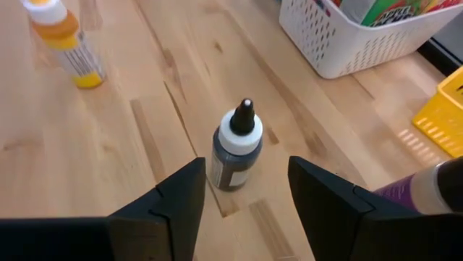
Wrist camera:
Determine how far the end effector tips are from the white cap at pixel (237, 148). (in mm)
39 millimetres
